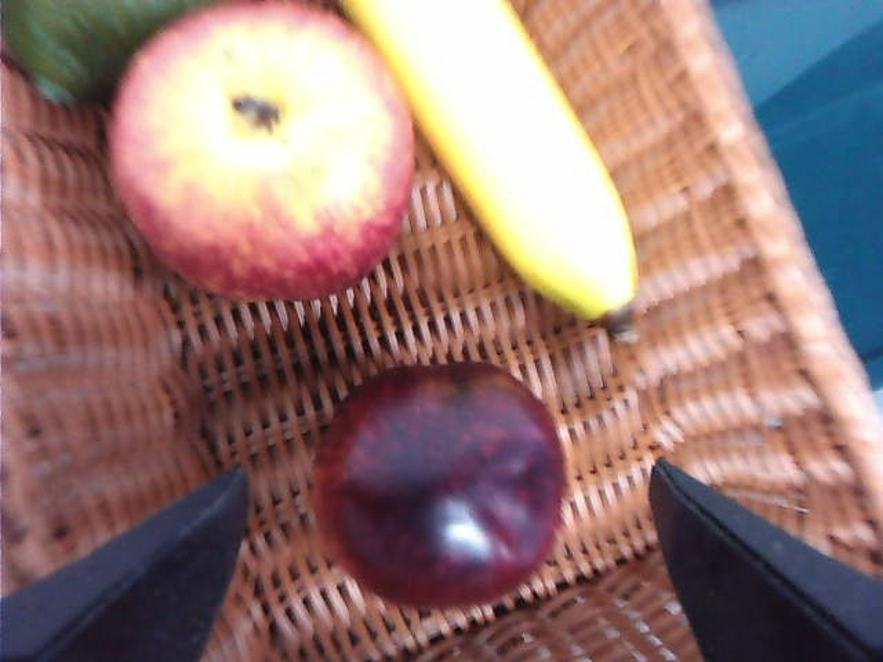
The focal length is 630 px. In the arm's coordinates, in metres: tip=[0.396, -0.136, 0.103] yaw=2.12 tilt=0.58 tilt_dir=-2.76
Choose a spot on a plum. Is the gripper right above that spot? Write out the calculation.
Plum: pixel (442, 483)
Going straight down, the gripper lands at: (452, 481)
Error right in the picture ≈ -0.002 m
Error up in the picture ≈ -0.001 m
Picture right, in the arm's axes = (cos(yaw), sin(yaw)) = (cos(2.12), sin(2.12)) = (-0.522, 0.853)
Picture up, in the arm's axes = (-sin(yaw), cos(yaw)) = (-0.853, -0.522)
Move = error right × picture right + error up × picture up = -0.002 × (-0.522, 0.853) + (-0.001) × (-0.853, -0.522) = (0.002, -0.001) m
Target = tip + move = (0.396, -0.136) + (0.002, -0.001) = (0.398, -0.137) m
Length of the move = √(0.002² + (-0.001)²) = 0.002 m
Lined up (within 0.02 m)? 0.002 < 0.02, so yes
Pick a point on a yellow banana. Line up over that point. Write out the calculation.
Yellow banana: pixel (497, 153)
Going straight down, the gripper lands at: (452, 481)
Error right in the picture ≈ 0.015 m
Error up in the picture ≈ 0.084 m
Picture right, in the arm's axes = (cos(yaw), sin(yaw)) = (cos(2.12), sin(2.12)) = (-0.522, 0.853)
Picture up, in the arm's axes = (-sin(yaw), cos(yaw)) = (-0.853, -0.522)
Move = error right × picture right + error up × picture up = 0.015 × (-0.522, 0.853) + 0.084 × (-0.853, -0.522) = (-0.079, -0.031) m
Target = tip + move = (0.396, -0.136) + (-0.079, -0.031) = (0.317, -0.167) m
Length of the move = √((-0.079)² + (-0.031)²) = 0.085 m
Lined up before moving (within 0.02 m)? 0.085 ≥ 0.02, so no
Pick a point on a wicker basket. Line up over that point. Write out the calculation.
Wicker basket: pixel (774, 345)
Going straight down, the gripper lands at: (452, 481)
Error right in the picture ≈ 0.085 m
Error up in the picture ≈ 0.032 m
Picture right, in the arm's axes = (cos(yaw), sin(yaw)) = (cos(2.12), sin(2.12)) = (-0.522, 0.853)
Picture up, in the arm's axes = (-sin(yaw), cos(yaw)) = (-0.853, -0.522)
Move = error right × picture right + error up × picture up = 0.085 × (-0.522, 0.853) + 0.032 × (-0.853, -0.522) = (-0.072, 0.056) m
Target = tip + move = (0.396, -0.136) + (-0.072, 0.056) = (0.324, -0.080) m
Length of the move = √((-0.072)² + 0.056²) = 0.091 m
Lined up before moving (within 0.02 m)? 0.091 ≥ 0.02, so no
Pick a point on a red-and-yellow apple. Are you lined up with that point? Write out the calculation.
Red-and-yellow apple: pixel (264, 145)
Going straight down, the gripper lands at: (452, 481)
Error right in the picture ≈ -0.040 m
Error up in the picture ≈ 0.068 m
Picture right, in the arm's axes = (cos(yaw), sin(yaw)) = (cos(2.12), sin(2.12)) = (-0.522, 0.853)
Picture up, in the arm's axes = (-sin(yaw), cos(yaw)) = (-0.853, -0.522)
Move = error right × picture right + error up × picture up = -0.040 × (-0.522, 0.853) + 0.068 × (-0.853, -0.522) = (-0.037, -0.070) m
Target = tip + move = (0.396, -0.136) + (-0.037, -0.070) = (0.359, -0.206) m
Length of the move = √((-0.037)² + (-0.070)²) = 0.079 m
Lined up (within 0.02 m)? 0.079 ≥ 0.02, so no
